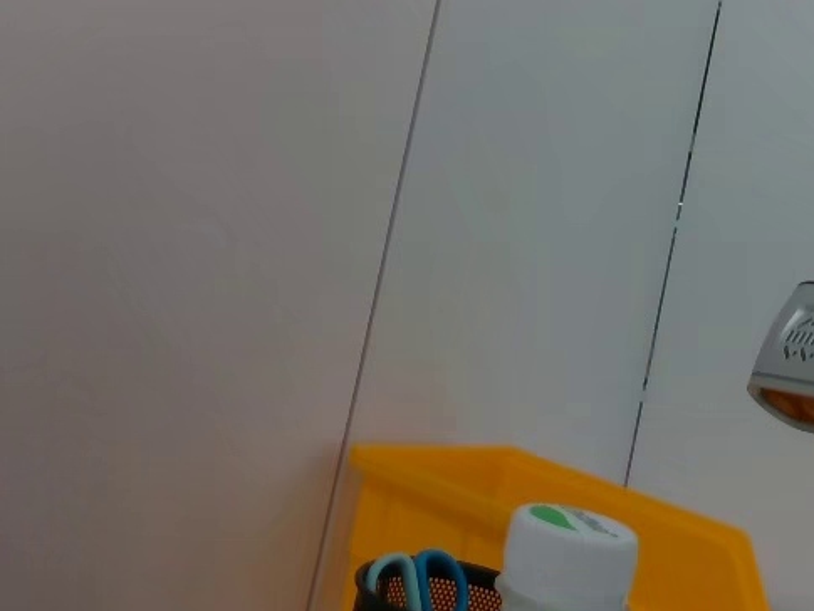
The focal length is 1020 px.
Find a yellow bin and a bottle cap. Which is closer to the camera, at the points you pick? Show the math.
Yellow bin: pixel (677, 553), depth ~ 59.4 cm
Bottle cap: pixel (569, 551), depth ~ 23.5 cm
Comparison: 23.5 < 59.4
Answer: bottle cap
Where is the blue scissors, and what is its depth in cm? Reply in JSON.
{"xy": [422, 583], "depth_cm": 44.1}
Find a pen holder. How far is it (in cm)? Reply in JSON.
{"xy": [479, 590], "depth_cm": 45.9}
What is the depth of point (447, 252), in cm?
68.0
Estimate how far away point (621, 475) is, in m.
0.952
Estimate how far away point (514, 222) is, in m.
0.744
